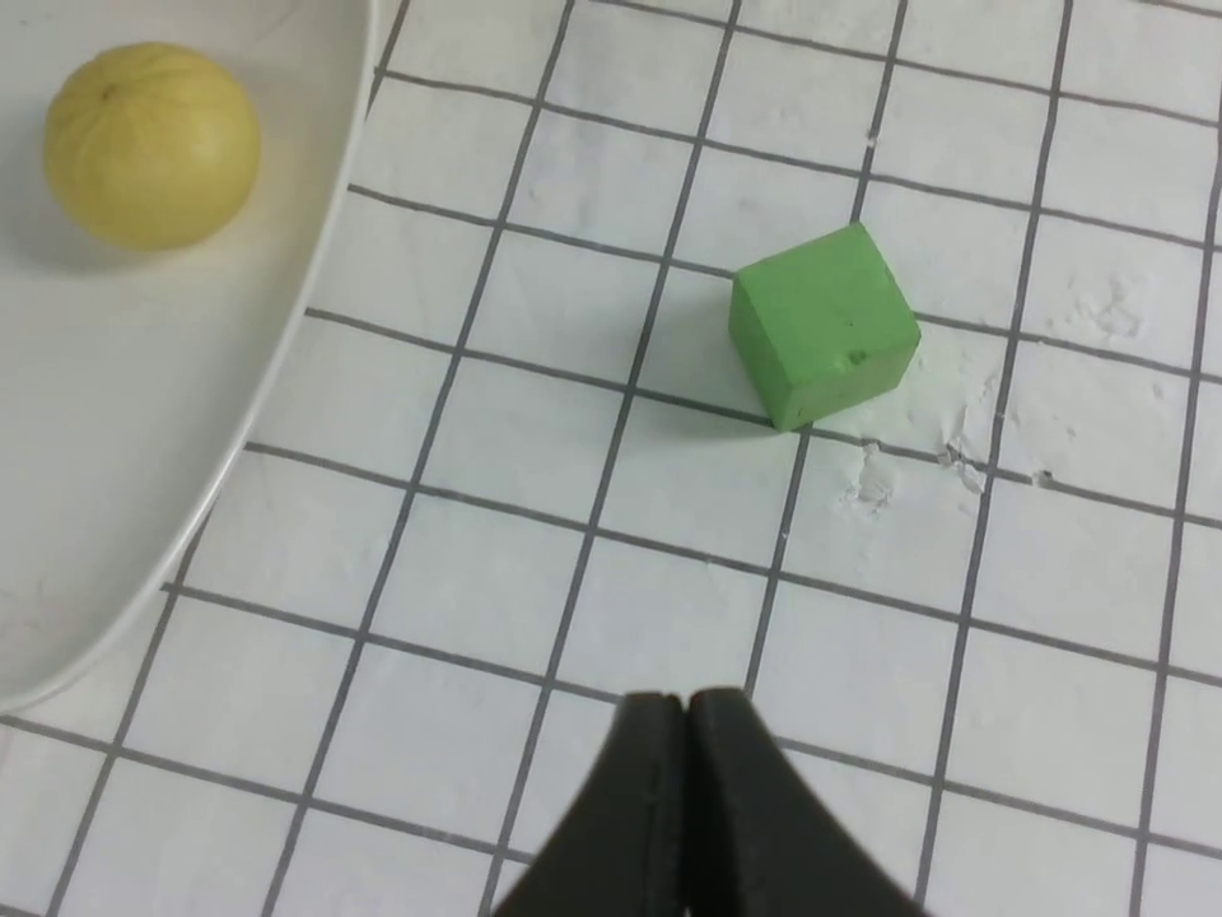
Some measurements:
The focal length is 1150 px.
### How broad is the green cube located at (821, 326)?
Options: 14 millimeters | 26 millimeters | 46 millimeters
46 millimeters

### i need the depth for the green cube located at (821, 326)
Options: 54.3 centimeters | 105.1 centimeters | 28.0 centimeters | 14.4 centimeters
28.0 centimeters

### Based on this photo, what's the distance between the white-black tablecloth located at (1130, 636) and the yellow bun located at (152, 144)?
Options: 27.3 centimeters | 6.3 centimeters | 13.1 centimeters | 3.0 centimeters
27.3 centimeters

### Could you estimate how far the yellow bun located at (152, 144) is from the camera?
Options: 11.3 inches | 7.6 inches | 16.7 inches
11.3 inches

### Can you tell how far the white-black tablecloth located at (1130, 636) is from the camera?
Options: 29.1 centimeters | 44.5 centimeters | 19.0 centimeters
29.1 centimeters

